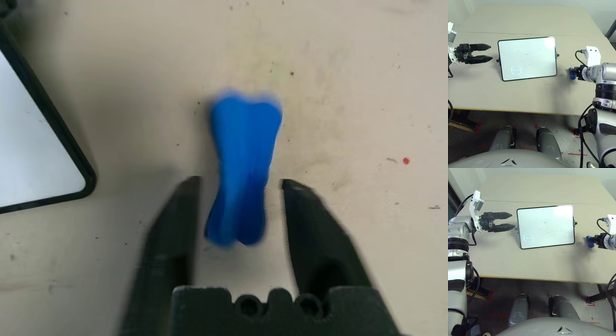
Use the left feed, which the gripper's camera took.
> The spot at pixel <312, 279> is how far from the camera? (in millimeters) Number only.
85
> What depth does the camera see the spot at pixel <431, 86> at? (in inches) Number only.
5.3
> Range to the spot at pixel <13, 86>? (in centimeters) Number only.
11.8
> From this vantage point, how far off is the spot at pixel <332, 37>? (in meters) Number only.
0.140
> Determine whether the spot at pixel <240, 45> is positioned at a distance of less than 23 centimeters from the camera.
yes
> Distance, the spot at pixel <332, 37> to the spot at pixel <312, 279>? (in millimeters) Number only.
119
